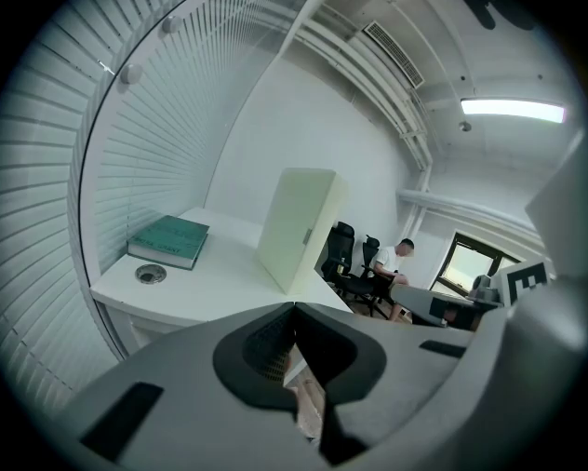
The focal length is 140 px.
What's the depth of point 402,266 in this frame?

The camera is 239.7 cm from point 402,266.

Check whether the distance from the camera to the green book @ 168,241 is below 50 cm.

yes

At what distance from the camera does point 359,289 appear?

That's 142.7 cm.

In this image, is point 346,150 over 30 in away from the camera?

yes

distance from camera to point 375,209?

Around 217.8 cm.

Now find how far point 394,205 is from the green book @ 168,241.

Just about 324.5 cm.

